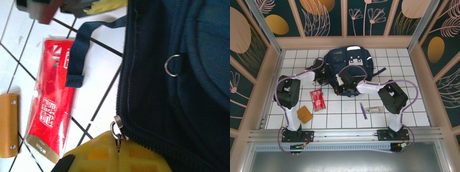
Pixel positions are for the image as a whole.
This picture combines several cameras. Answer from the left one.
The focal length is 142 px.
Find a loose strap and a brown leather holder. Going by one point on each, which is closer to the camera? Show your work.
Loose strap: at (77, 53), depth ≈ 17.2 cm
Brown leather holder: at (8, 125), depth ≈ 23.4 cm
Comparison: 17.2 < 23.4
Closer to the camera: loose strap
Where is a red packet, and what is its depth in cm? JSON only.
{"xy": [54, 111], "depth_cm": 18.9}
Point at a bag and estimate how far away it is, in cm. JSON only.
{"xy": [179, 79], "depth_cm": 11.5}
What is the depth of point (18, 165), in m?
0.24
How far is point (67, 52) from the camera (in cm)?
18.5
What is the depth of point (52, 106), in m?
0.19
